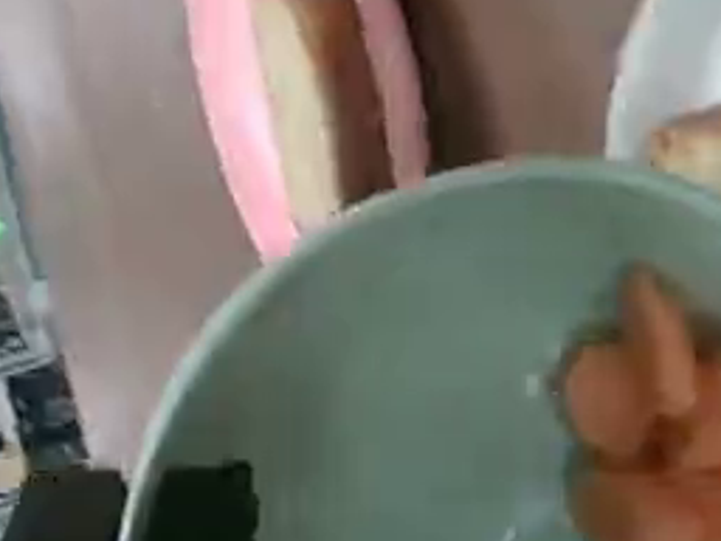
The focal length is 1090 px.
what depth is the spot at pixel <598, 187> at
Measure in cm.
15.2 centimeters
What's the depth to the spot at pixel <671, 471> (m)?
0.174 meters
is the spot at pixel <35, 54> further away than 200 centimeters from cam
no
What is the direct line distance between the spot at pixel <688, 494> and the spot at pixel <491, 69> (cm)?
18.8 centimeters
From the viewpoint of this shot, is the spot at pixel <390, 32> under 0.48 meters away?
yes
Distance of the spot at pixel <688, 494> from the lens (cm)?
17.0 centimeters
